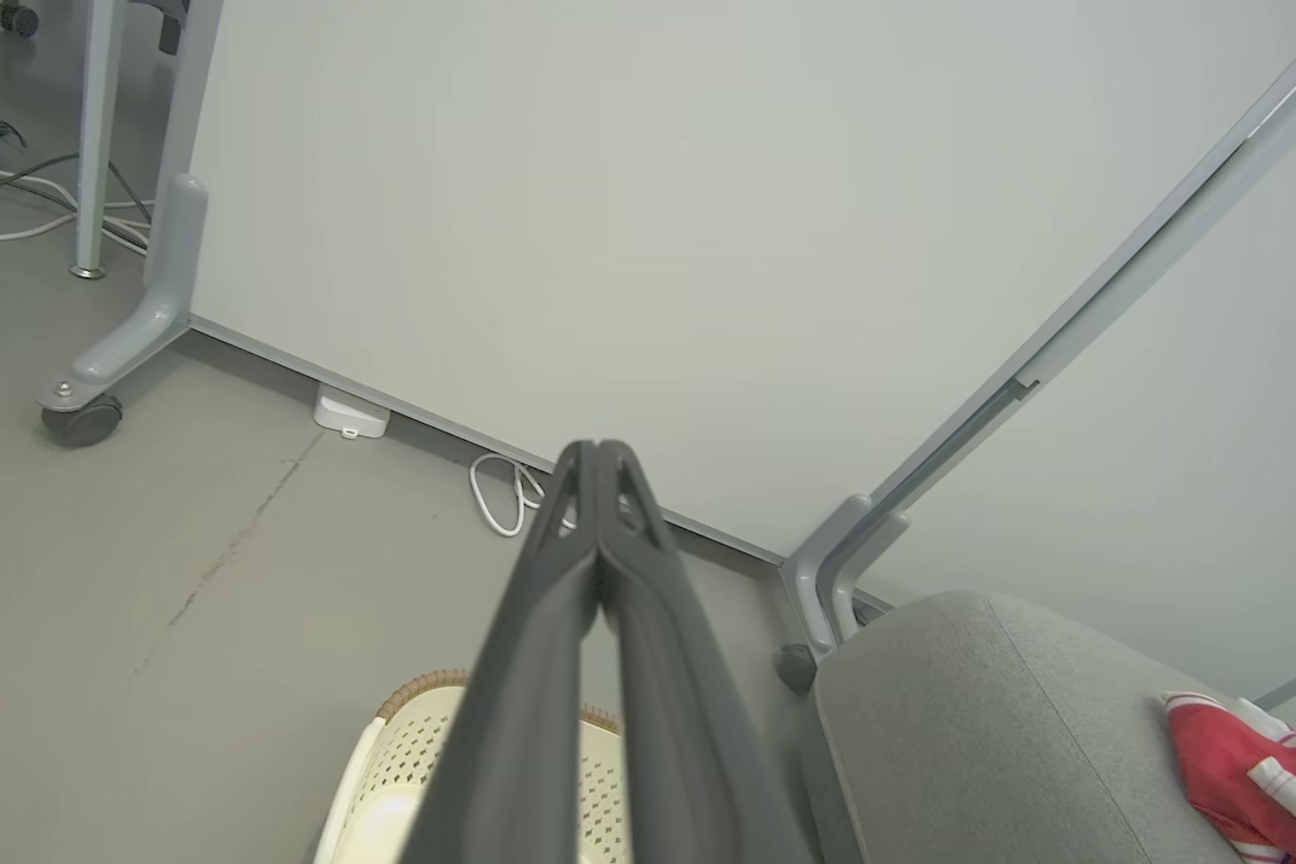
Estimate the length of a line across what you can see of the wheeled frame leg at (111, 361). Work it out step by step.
Actual size ≈ 28.3 cm
Endpoints: (61, 442), (204, 212)
Apparent size = √((204 − 61)² + (442 − 212)²) = 271 px
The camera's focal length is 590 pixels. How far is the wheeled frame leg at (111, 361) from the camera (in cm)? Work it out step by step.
Depth = focal length × actual size / apparent size = 590 × 28.3 / 271 = 61.6 cm
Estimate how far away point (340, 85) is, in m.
0.581
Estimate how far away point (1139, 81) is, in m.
0.583
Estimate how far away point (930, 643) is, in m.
0.592
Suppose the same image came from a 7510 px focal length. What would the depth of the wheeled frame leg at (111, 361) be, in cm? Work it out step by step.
Depth = focal length × actual size / apparent size = 7510 × 28.3 / 271 = 784.3 cm
